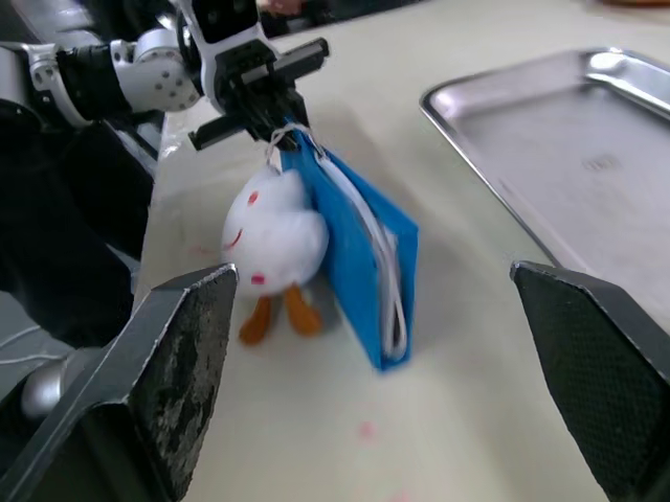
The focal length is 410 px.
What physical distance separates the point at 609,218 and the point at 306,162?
0.629 ft

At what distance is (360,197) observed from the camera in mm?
197

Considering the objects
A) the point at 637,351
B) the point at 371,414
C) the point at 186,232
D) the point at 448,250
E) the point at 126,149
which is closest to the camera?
the point at 637,351

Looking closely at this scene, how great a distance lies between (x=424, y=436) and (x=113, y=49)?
348 mm

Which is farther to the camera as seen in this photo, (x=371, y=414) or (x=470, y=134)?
(x=470, y=134)

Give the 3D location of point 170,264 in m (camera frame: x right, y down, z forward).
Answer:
(-0.122, 0.013, 0.308)

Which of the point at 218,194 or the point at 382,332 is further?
the point at 218,194

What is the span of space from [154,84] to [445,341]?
29.6 centimetres

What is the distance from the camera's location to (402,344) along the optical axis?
0.204m

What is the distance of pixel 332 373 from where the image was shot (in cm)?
21.1

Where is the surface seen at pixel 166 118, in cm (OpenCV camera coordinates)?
(-21.3, -16.4, 52.4)

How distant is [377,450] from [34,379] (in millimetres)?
360

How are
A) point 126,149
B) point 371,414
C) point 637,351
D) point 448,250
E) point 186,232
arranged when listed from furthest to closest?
point 126,149 > point 186,232 > point 448,250 > point 371,414 > point 637,351

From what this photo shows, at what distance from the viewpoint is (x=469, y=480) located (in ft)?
0.524

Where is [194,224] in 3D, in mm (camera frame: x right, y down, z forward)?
(-114, -18, 338)

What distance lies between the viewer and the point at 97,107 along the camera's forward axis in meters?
0.332

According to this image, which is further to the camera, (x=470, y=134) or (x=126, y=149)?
(x=126, y=149)

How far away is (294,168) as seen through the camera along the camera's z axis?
0.249 m

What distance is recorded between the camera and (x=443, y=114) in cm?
38.3

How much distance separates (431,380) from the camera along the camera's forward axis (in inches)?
7.78

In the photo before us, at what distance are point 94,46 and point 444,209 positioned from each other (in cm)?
30.0

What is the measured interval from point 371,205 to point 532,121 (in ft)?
0.786

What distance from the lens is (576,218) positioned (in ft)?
0.847
